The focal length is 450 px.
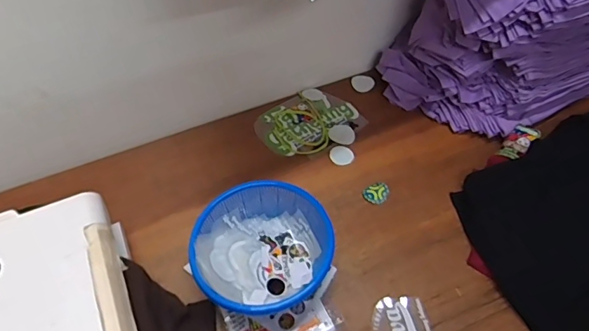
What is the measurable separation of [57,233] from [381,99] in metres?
0.76

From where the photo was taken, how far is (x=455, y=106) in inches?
41.02

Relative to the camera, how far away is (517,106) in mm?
983

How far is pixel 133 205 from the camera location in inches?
38.06

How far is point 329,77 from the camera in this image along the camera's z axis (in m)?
1.18

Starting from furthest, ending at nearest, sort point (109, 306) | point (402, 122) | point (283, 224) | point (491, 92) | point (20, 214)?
point (402, 122) > point (491, 92) > point (283, 224) > point (20, 214) > point (109, 306)

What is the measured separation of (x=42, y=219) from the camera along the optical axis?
2.433 ft

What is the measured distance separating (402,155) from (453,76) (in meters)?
0.21

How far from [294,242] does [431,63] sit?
511mm

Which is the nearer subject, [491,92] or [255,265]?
[255,265]

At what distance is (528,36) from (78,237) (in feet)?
2.87

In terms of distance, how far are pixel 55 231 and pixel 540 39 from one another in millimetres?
931

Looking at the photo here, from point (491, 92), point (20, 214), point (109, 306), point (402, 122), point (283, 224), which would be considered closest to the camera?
point (109, 306)

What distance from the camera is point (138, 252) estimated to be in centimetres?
90.6

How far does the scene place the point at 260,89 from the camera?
115.6cm

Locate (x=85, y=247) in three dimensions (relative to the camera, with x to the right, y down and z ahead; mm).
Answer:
(-312, 122, 718)

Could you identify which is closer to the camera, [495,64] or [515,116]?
[495,64]

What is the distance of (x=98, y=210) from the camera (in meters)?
0.77

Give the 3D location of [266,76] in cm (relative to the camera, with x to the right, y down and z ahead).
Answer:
(-6.9, -22.6, 113.2)

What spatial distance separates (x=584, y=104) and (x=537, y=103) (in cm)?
28.8

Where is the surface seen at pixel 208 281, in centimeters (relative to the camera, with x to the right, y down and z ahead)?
(-13.4, 18.1, 74.1)

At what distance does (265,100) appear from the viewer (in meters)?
1.18

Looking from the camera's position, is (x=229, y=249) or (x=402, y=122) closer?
(x=229, y=249)
